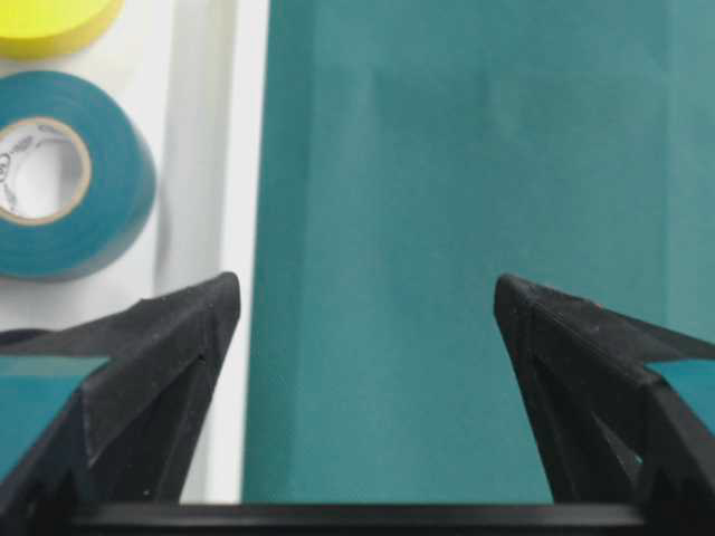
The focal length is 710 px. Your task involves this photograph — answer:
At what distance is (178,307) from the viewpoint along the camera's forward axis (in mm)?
135

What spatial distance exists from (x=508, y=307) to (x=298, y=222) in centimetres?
11.9

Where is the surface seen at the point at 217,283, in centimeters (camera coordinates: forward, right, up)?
(15.4, -2.8, -0.4)

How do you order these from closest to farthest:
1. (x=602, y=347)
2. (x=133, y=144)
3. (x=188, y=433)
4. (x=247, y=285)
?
(x=602, y=347) < (x=188, y=433) < (x=247, y=285) < (x=133, y=144)

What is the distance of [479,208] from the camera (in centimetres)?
25.9

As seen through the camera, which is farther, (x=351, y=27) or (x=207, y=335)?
(x=351, y=27)

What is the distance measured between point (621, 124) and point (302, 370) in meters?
0.148

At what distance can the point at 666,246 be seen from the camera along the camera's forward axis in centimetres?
25.7

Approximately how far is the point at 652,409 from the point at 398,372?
16.5 centimetres

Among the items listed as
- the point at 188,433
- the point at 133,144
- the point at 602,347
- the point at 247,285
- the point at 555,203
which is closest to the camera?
the point at 602,347

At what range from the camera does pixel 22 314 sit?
0.251m

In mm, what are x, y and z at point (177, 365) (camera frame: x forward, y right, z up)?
(129, -31, -19)

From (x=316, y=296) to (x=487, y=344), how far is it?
63 mm

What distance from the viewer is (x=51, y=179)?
256mm

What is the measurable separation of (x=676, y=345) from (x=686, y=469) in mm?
26

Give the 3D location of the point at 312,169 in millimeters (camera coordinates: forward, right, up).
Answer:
(260, -13, 34)

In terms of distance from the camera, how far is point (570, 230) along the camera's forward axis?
0.846 ft

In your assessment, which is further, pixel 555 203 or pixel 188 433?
pixel 555 203

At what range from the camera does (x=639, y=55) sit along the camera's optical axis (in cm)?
26.6

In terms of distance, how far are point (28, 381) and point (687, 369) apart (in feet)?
0.296

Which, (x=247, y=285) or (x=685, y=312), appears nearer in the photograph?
(x=247, y=285)

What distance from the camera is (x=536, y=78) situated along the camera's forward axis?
10.41 inches

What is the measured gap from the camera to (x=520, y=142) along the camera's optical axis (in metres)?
0.262
